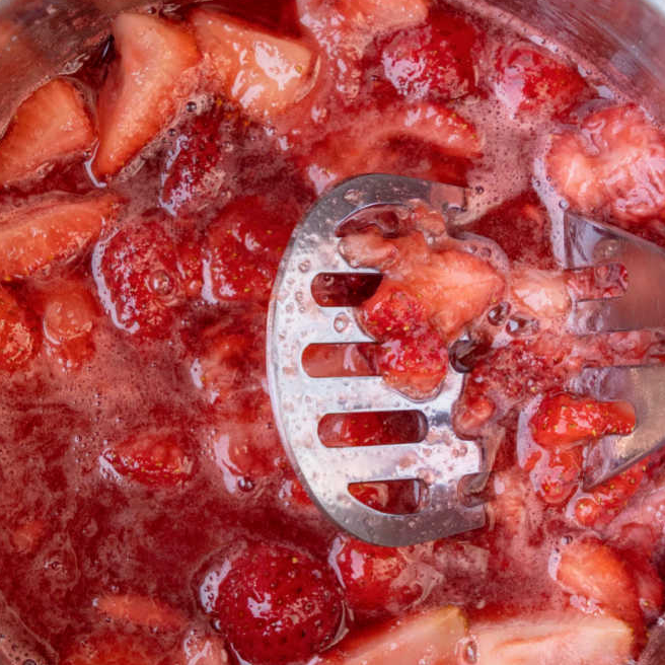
Prompt: Distance of the strawberry at <543, 660> from the lens?
Response: Approx. 15.0 inches.

Prompt: Can you measure the metal utensil at <362, 391> to the strawberry at <543, 660>?
Response: Approx. 2.6 inches.

